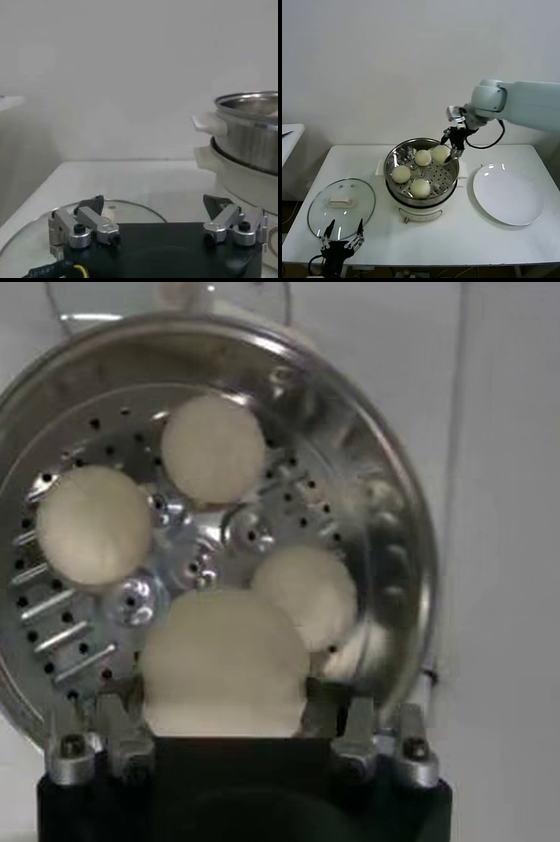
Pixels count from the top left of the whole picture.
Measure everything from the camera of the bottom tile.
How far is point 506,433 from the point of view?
2.277 ft

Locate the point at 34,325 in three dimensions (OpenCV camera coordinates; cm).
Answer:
(-25.7, -24.8, 50.9)

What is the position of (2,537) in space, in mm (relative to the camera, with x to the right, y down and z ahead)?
(-176, -16, 306)

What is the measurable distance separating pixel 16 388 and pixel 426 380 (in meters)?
0.548

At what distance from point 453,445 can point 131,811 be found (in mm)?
635

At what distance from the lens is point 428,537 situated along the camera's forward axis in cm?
35.0

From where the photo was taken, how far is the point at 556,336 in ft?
2.494

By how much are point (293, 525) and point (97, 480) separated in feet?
0.481

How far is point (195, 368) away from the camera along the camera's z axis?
36.1 cm

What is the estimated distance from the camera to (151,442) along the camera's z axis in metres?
0.366

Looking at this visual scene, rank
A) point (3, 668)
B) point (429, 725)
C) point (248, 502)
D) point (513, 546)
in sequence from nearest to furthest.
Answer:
point (3, 668)
point (248, 502)
point (429, 725)
point (513, 546)

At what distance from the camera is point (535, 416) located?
716mm

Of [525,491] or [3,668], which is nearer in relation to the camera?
[3,668]

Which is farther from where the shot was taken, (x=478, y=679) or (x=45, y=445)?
(x=478, y=679)

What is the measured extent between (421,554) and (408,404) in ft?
1.252

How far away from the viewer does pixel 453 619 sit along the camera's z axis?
1.995 feet

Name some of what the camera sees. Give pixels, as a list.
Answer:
- held baozi (222, 663)

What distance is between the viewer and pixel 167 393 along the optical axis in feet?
1.212
